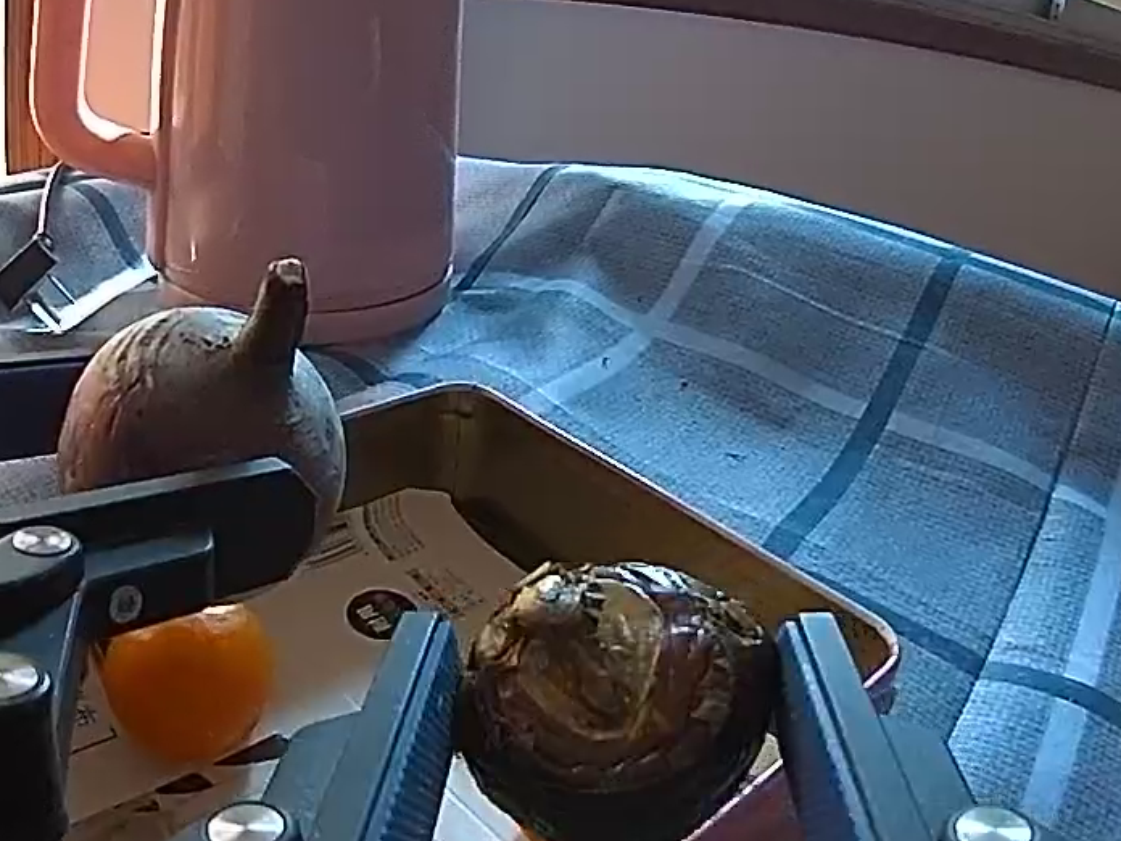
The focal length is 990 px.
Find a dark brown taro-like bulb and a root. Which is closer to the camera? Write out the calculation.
Dark brown taro-like bulb: pixel (616, 709), depth ≈ 10.8 cm
Root: pixel (205, 403), depth ≈ 14.0 cm
Compare the depths: 10.8 < 14.0
Closer to the camera: dark brown taro-like bulb
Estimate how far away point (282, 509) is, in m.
0.137
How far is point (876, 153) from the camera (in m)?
1.493
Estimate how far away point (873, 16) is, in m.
1.373
